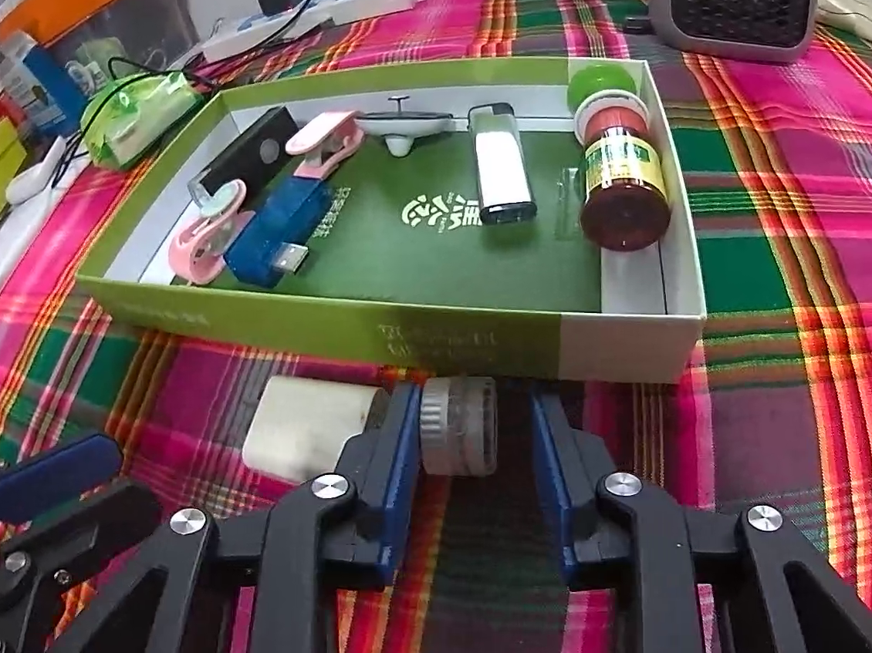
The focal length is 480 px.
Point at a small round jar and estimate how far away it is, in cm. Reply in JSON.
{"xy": [459, 426], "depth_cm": 11.3}
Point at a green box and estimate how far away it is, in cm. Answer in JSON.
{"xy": [396, 334], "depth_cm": 13.0}
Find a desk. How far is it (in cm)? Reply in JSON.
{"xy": [860, 298], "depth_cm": 13.1}
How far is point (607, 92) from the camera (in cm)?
17.7
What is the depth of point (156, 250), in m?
0.20
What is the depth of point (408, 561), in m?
0.11
